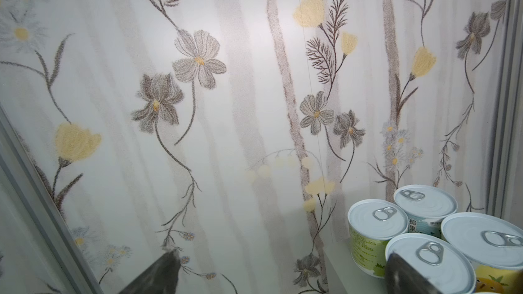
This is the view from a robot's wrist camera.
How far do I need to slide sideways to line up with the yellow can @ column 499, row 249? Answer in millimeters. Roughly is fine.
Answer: 224 to the right
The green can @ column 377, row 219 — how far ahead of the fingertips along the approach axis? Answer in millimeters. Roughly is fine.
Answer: 142
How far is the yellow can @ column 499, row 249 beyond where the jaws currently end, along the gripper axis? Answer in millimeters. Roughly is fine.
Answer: 78
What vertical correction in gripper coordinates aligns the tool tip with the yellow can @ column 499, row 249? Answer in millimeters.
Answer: 97 down
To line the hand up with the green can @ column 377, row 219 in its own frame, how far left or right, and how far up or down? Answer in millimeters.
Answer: 133 to the right, then 124 down
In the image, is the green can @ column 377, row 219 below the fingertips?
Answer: no
